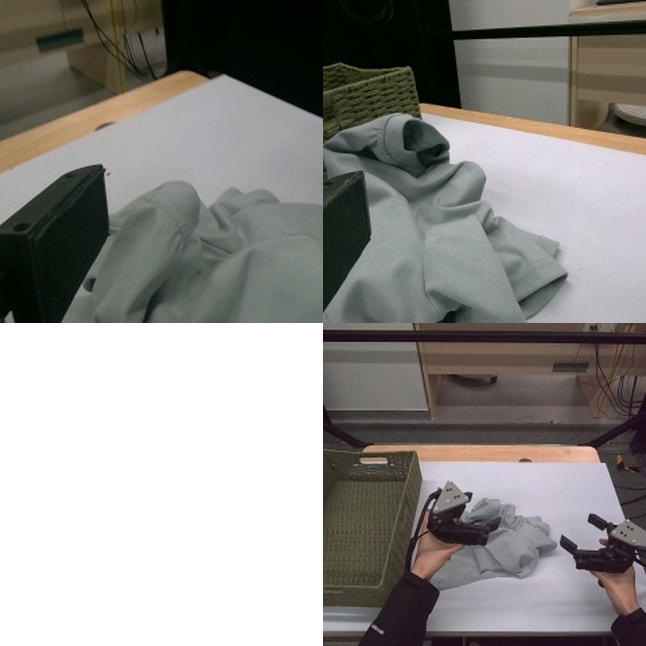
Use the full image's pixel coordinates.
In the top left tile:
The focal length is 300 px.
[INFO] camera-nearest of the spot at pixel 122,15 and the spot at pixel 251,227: the spot at pixel 251,227
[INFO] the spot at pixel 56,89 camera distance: 1.754 m
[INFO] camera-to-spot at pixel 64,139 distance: 0.470 m
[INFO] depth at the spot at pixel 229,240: 0.275 m
